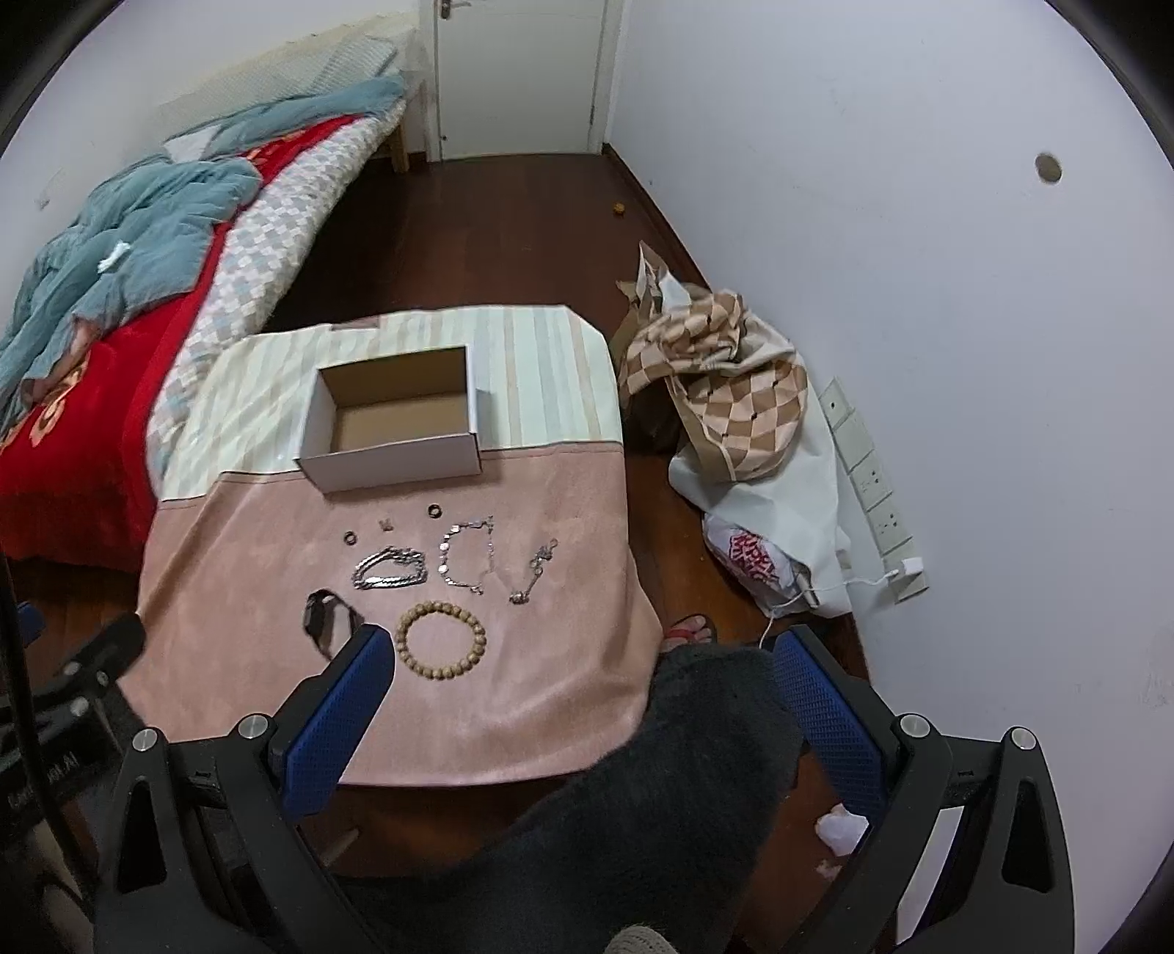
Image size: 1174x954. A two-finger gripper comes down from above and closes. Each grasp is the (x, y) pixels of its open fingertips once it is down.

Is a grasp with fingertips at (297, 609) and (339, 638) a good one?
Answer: Yes

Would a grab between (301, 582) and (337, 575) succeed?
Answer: No

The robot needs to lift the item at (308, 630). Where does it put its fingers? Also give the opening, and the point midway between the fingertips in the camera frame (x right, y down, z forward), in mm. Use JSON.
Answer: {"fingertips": [[301, 619], [338, 615]], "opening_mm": 41, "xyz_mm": [-246, 111, 358]}

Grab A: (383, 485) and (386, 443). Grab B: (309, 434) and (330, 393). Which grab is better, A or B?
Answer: A

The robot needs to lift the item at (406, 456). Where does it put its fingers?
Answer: [[300, 410], [340, 416]]

